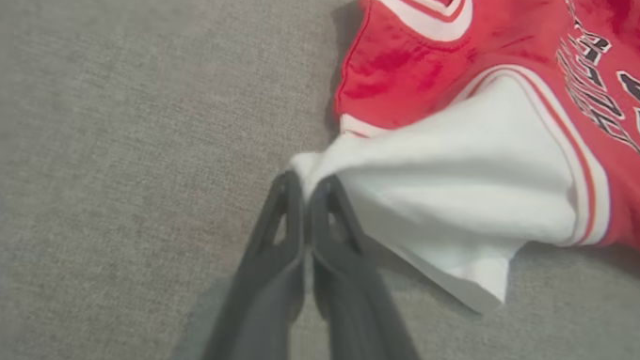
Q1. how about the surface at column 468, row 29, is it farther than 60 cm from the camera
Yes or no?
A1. No

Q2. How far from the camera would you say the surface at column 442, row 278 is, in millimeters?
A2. 161 mm

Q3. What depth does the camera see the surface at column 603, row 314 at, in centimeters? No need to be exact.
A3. 19 cm

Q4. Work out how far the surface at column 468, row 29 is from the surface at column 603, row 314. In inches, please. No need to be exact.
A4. 6 in

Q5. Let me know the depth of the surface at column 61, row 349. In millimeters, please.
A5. 118 mm

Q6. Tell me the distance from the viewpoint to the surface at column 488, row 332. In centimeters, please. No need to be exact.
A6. 17 cm

